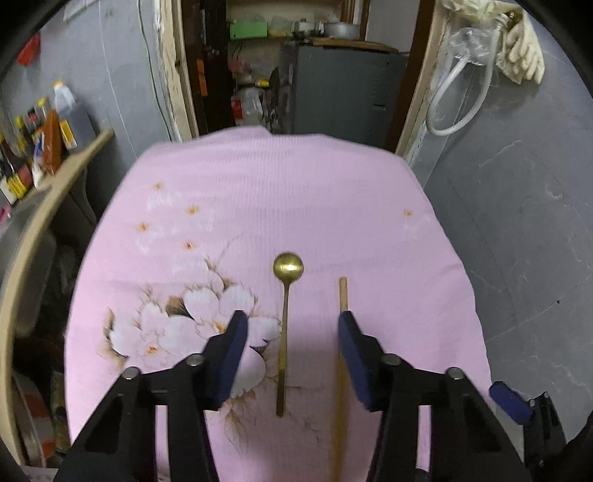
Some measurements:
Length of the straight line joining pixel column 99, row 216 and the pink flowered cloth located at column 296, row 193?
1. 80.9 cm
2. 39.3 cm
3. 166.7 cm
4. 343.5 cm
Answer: 1
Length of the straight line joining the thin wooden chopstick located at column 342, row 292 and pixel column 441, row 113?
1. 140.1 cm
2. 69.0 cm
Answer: 2
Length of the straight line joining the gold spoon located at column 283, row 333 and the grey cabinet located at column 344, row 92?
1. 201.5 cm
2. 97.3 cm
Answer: 2
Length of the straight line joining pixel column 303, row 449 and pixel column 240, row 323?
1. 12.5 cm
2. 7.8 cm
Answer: 1
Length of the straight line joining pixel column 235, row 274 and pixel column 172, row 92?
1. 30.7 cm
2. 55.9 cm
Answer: 2
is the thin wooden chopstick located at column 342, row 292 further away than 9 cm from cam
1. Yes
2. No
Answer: 1
